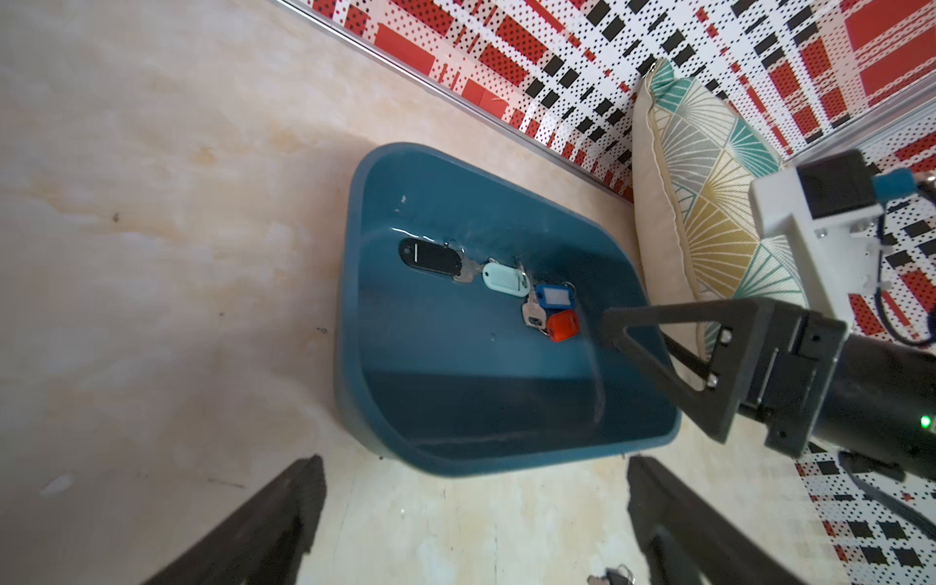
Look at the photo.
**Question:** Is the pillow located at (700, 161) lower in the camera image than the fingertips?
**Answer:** no

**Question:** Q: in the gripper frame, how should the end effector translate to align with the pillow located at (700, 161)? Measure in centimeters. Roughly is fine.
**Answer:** right by 26 cm / up by 4 cm

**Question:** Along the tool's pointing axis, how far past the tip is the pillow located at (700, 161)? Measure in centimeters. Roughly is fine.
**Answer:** 34 cm

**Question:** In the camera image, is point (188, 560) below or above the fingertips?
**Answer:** below

